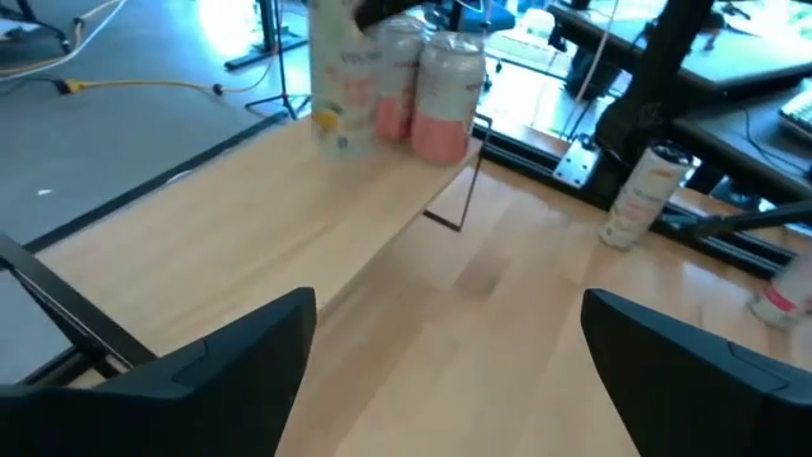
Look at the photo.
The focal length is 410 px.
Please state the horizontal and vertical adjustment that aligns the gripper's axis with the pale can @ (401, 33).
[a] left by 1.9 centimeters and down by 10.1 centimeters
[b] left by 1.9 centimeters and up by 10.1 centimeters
b
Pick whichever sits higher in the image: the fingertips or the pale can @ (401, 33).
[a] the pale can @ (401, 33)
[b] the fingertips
a
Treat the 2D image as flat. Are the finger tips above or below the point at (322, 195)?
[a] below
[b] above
a
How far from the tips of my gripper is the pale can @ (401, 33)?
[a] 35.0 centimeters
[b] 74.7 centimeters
a
